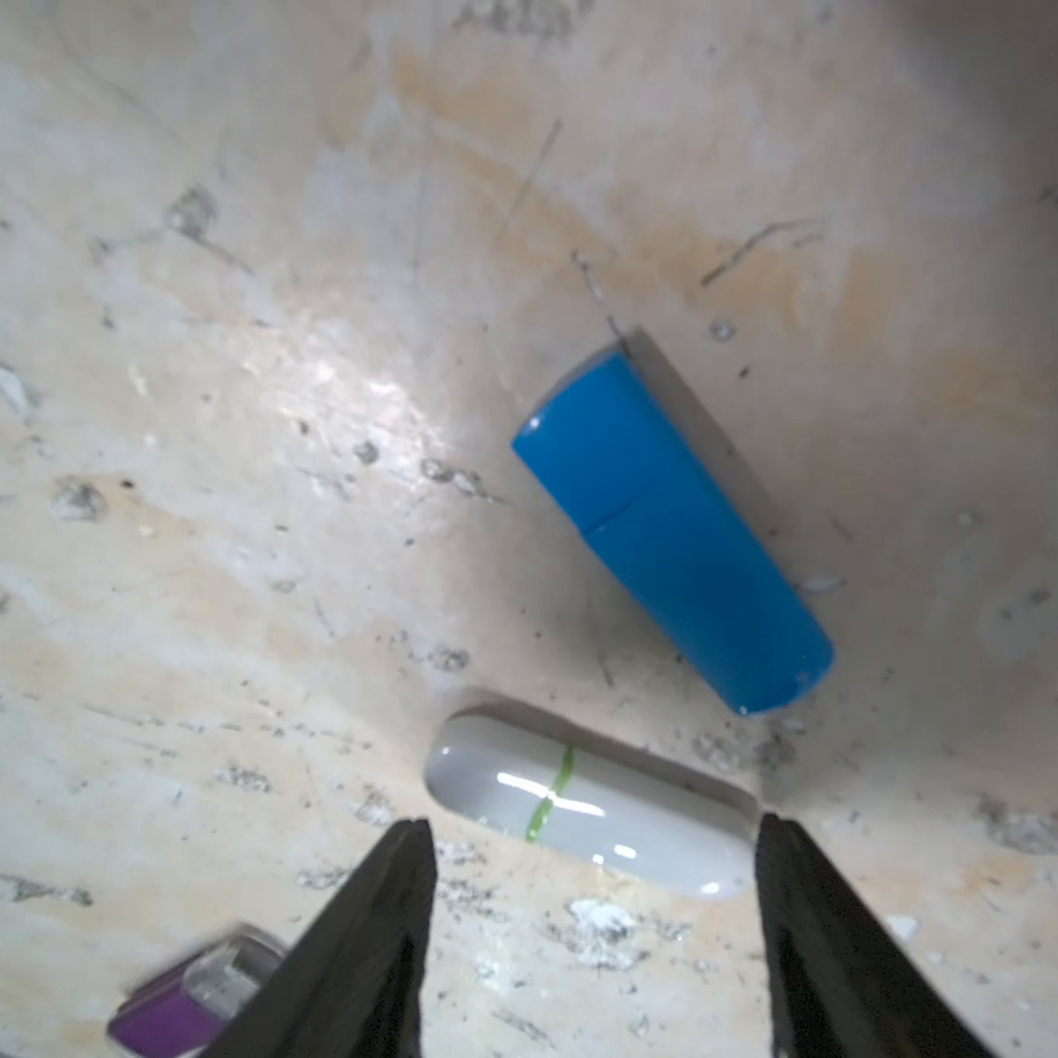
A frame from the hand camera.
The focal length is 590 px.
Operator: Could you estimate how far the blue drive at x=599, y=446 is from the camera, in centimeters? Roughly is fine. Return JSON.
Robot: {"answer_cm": 7}
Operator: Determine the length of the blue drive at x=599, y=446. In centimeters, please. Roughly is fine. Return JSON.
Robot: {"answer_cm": 5}
